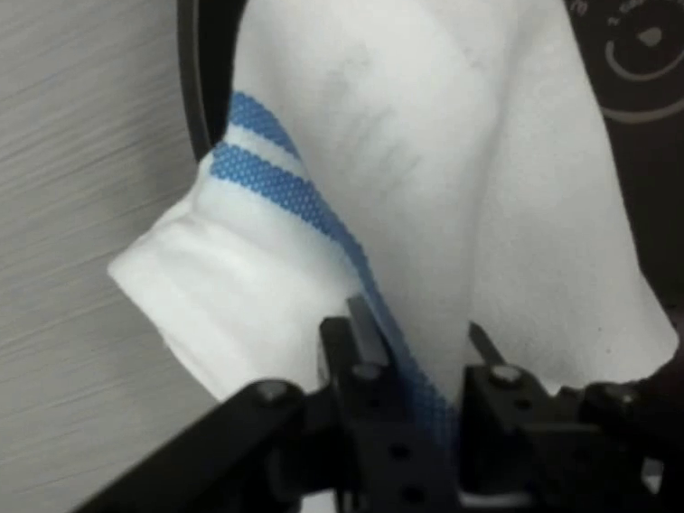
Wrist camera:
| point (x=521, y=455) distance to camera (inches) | 4.2 |
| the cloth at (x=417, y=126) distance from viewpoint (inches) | 5.2 |
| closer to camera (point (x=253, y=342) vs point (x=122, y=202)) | point (x=253, y=342) |
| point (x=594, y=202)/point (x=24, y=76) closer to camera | point (x=594, y=202) |
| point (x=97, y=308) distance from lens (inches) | 11.7 |
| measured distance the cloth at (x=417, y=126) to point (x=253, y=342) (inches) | 3.0 |
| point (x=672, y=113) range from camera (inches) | 9.4 |
